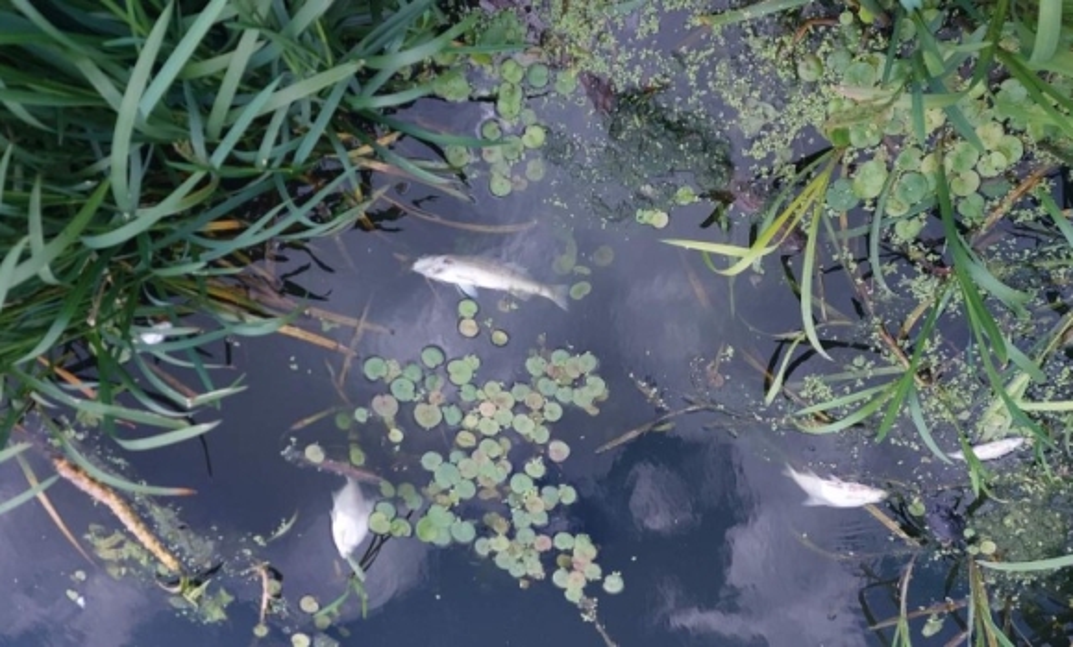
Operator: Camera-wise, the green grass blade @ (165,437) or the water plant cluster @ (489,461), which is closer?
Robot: The green grass blade.
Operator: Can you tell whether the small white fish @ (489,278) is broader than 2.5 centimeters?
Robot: Yes.
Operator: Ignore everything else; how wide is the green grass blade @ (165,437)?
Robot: Around 1.6 centimeters.
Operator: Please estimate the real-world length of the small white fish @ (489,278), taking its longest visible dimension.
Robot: Around 20.6 centimeters.
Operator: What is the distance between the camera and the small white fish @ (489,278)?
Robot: Around 159.5 centimeters.
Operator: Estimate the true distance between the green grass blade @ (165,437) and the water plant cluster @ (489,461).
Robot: Around 42.8 centimeters.
